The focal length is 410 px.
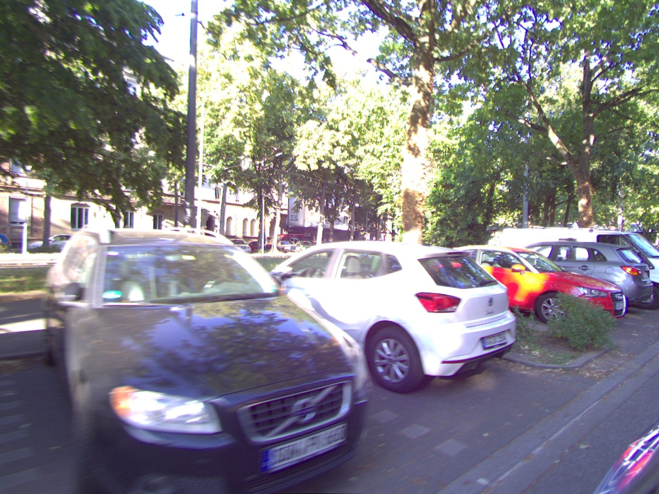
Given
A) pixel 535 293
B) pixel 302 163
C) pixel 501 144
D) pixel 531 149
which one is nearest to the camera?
pixel 535 293

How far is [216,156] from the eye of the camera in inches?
1100

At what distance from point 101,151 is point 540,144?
1678 centimetres

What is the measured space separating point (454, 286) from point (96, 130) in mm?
6010

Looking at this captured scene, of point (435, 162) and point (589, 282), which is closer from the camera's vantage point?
point (589, 282)

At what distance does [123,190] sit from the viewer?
11265 millimetres

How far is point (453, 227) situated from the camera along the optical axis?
2919 centimetres

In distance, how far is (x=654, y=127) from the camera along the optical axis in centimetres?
1477

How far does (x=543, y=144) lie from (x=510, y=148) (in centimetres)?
143

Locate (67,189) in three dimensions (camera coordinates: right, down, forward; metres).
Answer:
(-7.14, -1.49, 10.85)

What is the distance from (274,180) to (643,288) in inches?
1275

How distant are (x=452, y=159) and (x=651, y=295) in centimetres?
1960

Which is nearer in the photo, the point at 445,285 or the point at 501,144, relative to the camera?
the point at 445,285

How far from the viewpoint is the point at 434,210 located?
30.2m

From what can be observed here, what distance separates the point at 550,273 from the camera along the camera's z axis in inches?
312

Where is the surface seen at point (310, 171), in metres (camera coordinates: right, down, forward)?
(-1.55, -6.03, 33.58)

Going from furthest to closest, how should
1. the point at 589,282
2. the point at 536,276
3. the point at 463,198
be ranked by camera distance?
the point at 463,198, the point at 536,276, the point at 589,282

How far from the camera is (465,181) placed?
22739 mm

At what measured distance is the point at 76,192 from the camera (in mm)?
11177

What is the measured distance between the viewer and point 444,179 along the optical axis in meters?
27.3

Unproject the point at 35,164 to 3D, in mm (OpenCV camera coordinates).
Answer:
(-7726, -2096, 10446)

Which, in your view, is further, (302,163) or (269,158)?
(269,158)

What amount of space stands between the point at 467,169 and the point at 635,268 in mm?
15436
